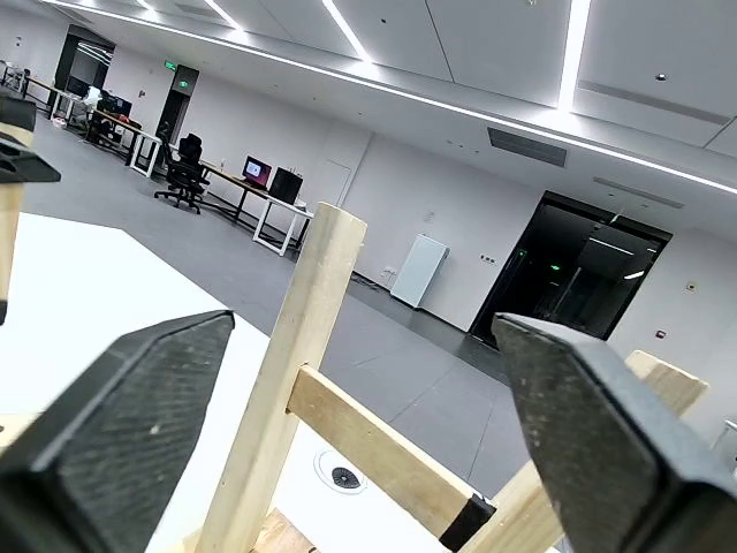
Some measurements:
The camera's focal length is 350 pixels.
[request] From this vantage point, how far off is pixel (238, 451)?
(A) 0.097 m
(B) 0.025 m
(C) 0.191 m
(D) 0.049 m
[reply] (C)
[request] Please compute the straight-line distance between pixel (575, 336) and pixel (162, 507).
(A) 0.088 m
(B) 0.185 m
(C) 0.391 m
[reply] (A)
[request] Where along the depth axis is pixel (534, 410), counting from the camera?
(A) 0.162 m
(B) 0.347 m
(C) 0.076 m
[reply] (C)
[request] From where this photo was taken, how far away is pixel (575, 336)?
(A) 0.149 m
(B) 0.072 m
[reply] (B)
